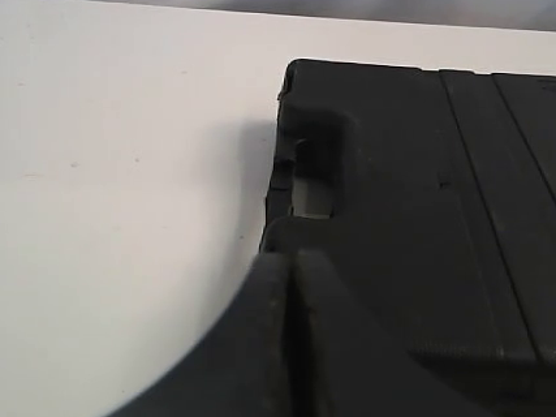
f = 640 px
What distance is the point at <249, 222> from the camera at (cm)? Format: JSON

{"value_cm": 40.7}

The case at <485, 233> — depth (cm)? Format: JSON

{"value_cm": 31.6}

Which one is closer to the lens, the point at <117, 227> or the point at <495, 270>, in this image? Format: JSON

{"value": "point at <495, 270>"}

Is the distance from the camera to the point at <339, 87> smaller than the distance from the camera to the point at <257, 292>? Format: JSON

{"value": false}

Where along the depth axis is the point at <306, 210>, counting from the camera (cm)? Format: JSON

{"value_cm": 41.7}

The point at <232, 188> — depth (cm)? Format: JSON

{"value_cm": 43.3}

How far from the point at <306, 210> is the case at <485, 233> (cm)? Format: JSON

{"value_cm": 13.1}

